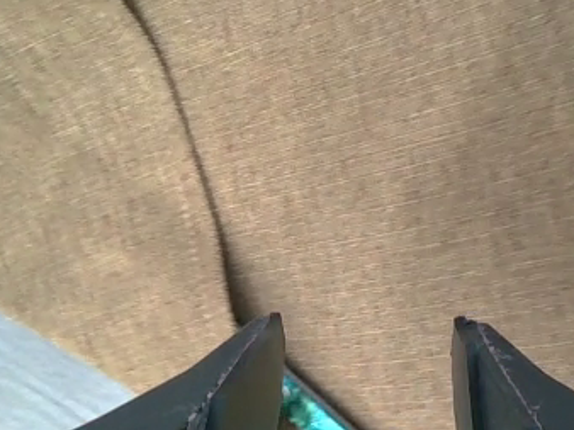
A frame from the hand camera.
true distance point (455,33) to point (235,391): 126 mm.
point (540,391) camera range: 93 mm.
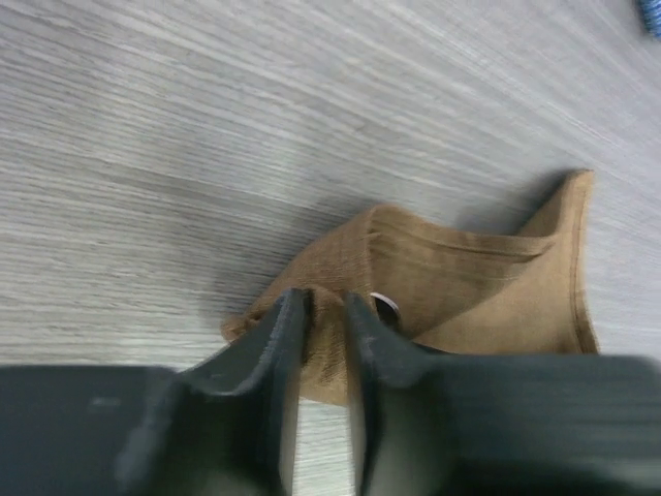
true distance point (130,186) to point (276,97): 64 mm.
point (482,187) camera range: 231 mm.
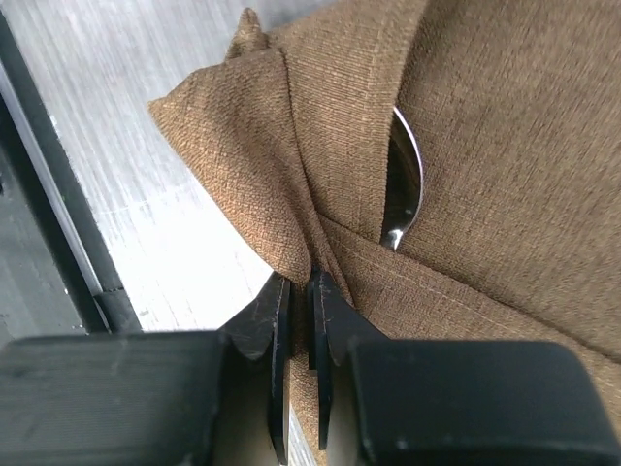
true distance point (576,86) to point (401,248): 76 mm.
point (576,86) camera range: 116 mm.
